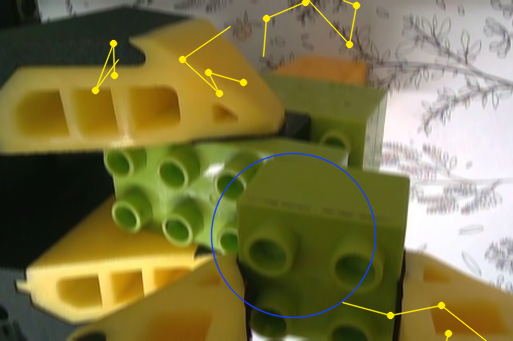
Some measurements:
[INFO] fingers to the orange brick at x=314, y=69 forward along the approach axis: 4.2in
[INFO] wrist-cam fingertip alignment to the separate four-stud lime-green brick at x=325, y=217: 0.0in to the right, then 0.9in up
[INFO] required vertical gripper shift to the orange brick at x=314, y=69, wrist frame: 0.5in up
